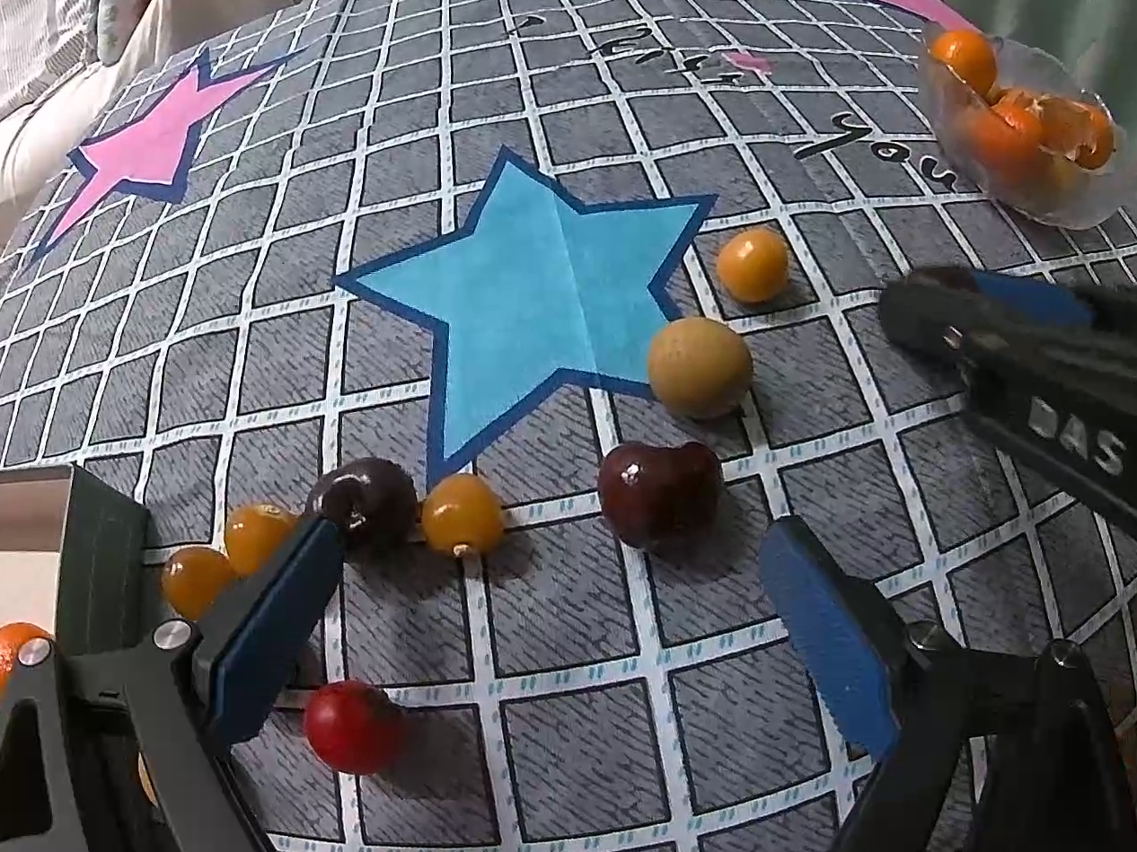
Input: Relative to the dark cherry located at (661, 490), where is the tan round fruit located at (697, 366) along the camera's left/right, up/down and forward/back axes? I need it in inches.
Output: 0.5 to the right / 1.0 up / 0.6 forward
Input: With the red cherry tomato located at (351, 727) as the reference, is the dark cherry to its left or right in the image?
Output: right
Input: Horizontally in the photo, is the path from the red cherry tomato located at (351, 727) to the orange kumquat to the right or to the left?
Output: right
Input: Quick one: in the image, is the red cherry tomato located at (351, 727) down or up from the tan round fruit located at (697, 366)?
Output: down
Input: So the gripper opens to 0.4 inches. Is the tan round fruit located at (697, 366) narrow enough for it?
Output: Nope
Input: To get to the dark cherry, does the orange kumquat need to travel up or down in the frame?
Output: down
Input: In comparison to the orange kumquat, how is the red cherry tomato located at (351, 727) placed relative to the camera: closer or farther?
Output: closer
